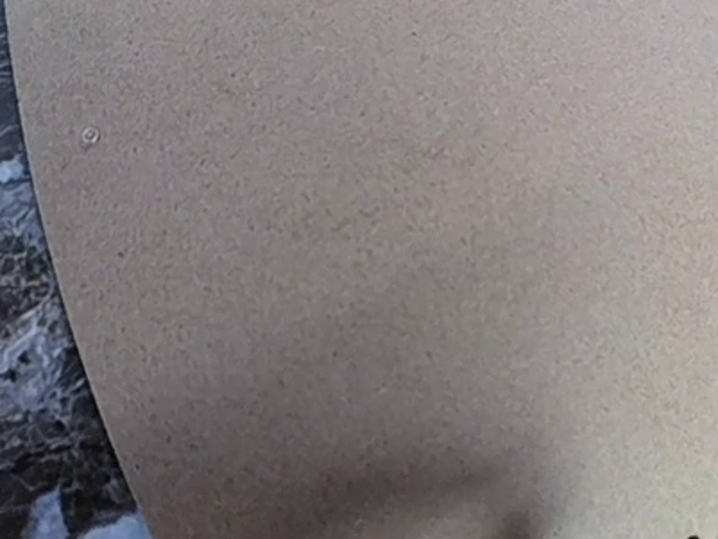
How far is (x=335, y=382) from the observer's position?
0.12m

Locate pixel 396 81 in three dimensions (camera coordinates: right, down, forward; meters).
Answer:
(0.008, -0.043, 0.135)

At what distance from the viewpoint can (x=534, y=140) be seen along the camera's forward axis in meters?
0.14

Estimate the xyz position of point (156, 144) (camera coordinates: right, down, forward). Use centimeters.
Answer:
(-4.1, -2.5, 11.9)

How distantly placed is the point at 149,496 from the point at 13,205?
0.06 m

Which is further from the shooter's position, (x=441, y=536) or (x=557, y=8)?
(x=557, y=8)

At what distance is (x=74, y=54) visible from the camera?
0.12 m

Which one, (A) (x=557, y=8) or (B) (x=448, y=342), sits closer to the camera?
(B) (x=448, y=342)

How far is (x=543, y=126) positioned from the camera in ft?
0.46

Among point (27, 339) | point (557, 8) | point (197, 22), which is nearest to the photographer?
point (27, 339)

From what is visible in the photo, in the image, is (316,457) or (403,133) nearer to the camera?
(316,457)

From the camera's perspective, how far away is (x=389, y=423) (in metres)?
0.12

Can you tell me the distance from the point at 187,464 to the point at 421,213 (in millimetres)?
69

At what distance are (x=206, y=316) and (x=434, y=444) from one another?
0.165 feet

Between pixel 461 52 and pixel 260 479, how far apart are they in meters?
0.11

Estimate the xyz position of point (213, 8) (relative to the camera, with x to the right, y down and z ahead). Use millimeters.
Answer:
(-34, -59, 129)

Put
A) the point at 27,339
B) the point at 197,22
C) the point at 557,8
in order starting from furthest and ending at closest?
the point at 557,8 → the point at 197,22 → the point at 27,339

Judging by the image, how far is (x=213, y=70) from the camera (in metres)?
0.13

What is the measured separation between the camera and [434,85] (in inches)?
5.40

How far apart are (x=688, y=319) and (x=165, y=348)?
0.396ft

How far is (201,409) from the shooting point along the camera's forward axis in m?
0.11

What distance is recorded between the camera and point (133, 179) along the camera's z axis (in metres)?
0.12
